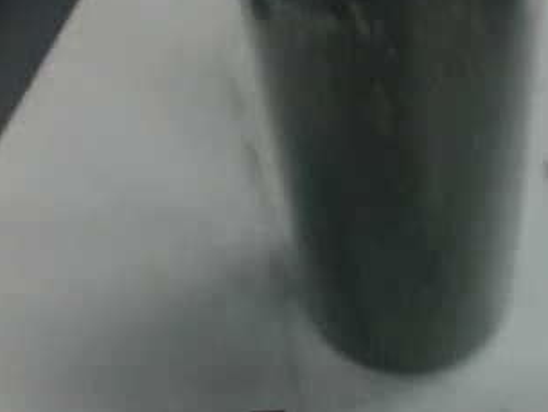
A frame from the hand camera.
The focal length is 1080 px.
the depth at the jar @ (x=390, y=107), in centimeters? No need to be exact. I'd say 22 centimeters.
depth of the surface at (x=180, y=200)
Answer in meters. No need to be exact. 0.37 meters.
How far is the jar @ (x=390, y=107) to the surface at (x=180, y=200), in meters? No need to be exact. 0.16 meters or so.
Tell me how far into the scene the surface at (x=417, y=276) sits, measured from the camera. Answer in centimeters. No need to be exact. The depth is 27 centimeters.
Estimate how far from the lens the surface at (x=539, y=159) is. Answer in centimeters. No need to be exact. About 36 centimeters from the camera.
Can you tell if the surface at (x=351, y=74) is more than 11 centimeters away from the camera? yes
